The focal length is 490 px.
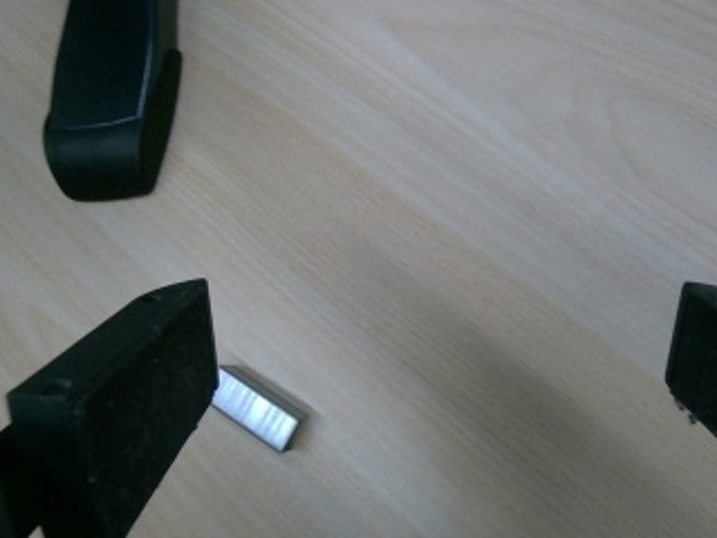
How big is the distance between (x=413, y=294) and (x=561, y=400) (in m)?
0.06

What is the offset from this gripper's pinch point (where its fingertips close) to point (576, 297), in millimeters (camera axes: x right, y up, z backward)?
(50, -2, -36)

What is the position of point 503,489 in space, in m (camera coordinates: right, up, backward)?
(0.043, -0.066, -0.141)

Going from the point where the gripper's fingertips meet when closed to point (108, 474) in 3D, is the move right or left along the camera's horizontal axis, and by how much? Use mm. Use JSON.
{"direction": "left", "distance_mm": 50}

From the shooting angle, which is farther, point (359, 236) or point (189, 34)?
point (189, 34)

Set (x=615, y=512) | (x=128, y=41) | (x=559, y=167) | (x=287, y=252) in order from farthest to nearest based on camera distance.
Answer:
(x=128, y=41) > (x=287, y=252) > (x=559, y=167) > (x=615, y=512)

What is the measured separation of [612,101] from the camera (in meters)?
0.16

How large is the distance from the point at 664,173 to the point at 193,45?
189mm

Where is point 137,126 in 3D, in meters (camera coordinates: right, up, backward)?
(-0.083, 0.054, -0.191)

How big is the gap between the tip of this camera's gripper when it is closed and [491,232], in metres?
0.06

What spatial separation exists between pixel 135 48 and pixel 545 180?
0.17m

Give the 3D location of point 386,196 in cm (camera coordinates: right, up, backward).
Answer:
(1.0, 2.6, -17.2)

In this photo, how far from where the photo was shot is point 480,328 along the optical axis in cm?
15.3

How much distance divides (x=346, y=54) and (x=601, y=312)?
132 millimetres

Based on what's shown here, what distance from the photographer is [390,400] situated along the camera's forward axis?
6.16 inches

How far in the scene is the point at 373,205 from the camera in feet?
0.56

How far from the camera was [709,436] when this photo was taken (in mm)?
129

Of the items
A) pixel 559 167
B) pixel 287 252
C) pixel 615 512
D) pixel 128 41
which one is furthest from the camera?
pixel 128 41

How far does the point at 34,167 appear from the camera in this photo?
0.22 metres

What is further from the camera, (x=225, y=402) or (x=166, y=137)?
(x=166, y=137)

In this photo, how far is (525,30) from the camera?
0.559 ft

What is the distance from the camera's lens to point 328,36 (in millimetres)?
193

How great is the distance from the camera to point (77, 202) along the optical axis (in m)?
0.21

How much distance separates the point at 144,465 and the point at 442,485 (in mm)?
100

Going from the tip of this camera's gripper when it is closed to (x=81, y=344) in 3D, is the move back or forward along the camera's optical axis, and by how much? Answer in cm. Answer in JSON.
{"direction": "back", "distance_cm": 3.9}

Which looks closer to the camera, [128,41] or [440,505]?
[440,505]

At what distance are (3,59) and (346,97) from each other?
17.3cm
